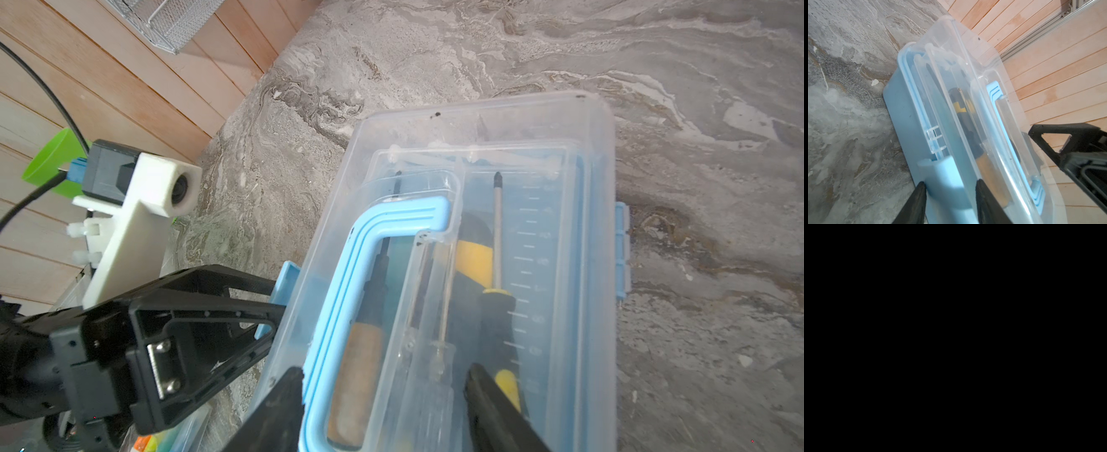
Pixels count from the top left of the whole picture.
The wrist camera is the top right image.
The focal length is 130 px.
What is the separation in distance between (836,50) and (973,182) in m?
0.207

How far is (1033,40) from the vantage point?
0.692m

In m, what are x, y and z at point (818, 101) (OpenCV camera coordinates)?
(-0.140, -0.010, 0.120)

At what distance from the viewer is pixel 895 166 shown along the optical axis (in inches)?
5.99

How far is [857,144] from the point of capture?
0.430 feet

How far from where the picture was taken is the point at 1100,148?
6.25 inches

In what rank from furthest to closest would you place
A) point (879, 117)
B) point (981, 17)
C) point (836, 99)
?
point (981, 17)
point (879, 117)
point (836, 99)

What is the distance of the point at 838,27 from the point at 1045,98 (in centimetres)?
76.2

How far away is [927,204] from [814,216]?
3.55 inches

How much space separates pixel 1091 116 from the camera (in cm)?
54.2

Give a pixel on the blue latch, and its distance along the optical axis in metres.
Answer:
(943, 175), 0.087 metres

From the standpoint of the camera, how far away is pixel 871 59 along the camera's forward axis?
7.02 inches

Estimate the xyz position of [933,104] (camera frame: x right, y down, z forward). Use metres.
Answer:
(-0.021, -0.006, 0.108)

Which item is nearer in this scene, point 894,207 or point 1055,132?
point 894,207

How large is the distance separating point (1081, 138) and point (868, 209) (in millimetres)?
257

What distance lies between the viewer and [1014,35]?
0.687m

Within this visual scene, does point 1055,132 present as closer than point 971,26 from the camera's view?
Yes

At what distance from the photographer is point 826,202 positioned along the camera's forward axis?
0.329 feet
